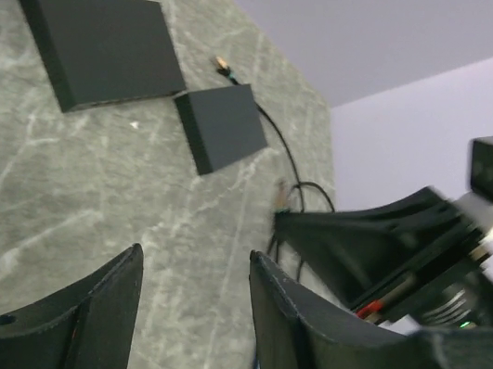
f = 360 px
From the camera's view, which side of the black TP-LINK switch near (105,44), left or right, is nearer to the gripper?
right

If the gripper's lateral error is its position minus the black TP-LINK switch's, with rightward positive in the camera view, is that error negative or positive?
positive

